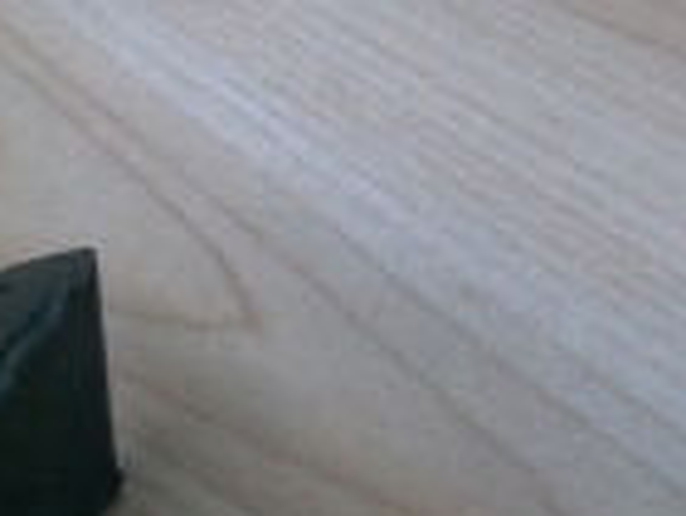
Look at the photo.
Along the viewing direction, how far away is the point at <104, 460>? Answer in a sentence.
In camera coordinates, the point at <104, 460> has a depth of 4 inches.
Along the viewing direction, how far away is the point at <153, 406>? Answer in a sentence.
In camera coordinates, the point at <153, 406> has a depth of 4 inches.
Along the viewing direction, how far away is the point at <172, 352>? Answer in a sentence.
In camera coordinates, the point at <172, 352> has a depth of 4 inches.
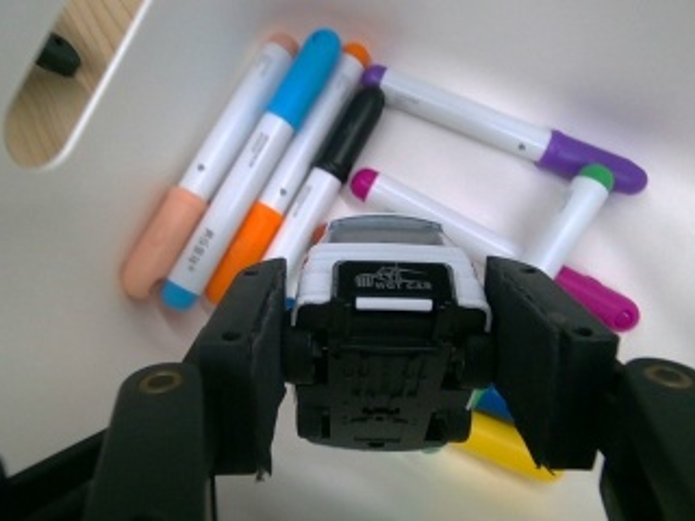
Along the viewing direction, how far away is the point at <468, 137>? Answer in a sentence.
In camera coordinates, the point at <468, 137> has a depth of 9 inches.
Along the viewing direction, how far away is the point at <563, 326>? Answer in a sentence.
In camera coordinates, the point at <563, 326> has a depth of 3 inches.
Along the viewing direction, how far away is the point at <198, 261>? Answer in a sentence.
In camera coordinates, the point at <198, 261> has a depth of 7 inches.
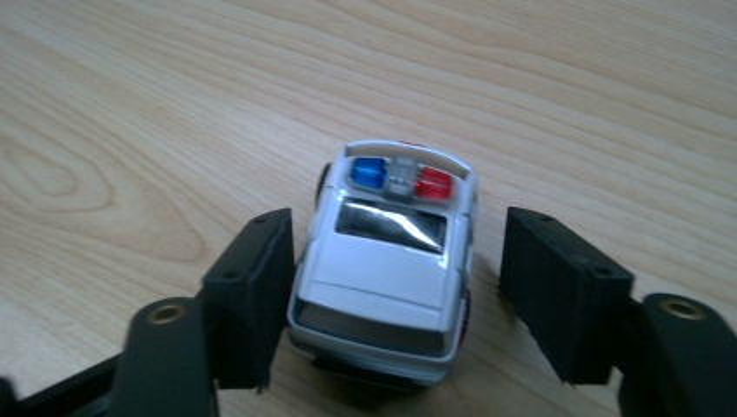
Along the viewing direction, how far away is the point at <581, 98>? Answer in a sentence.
In camera coordinates, the point at <581, 98> has a depth of 6 inches.
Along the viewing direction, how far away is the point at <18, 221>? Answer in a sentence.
In camera coordinates, the point at <18, 221> has a depth of 5 inches.
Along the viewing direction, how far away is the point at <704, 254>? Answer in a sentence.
In camera coordinates, the point at <704, 254> has a depth of 4 inches.
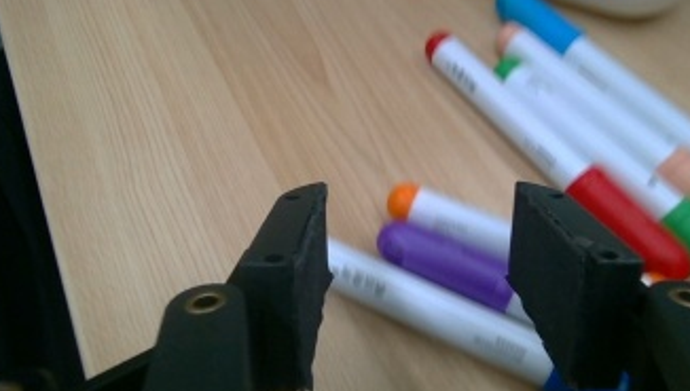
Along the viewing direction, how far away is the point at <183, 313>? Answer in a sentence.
In camera coordinates, the point at <183, 313> has a depth of 3 inches.
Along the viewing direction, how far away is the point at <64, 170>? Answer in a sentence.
In camera coordinates, the point at <64, 170> has a depth of 8 inches.
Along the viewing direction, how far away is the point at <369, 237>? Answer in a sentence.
In camera coordinates, the point at <369, 237> has a depth of 7 inches.
